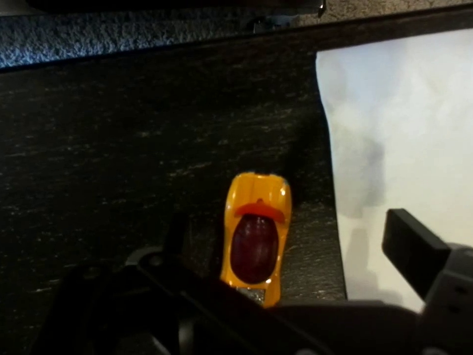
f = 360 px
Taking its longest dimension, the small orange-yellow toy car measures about 2.1 inches.
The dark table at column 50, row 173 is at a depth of 7.0 inches.
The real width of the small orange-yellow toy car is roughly 1.2 inches.
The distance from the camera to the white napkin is 7.1 inches.
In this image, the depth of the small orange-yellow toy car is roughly 6.5 inches.
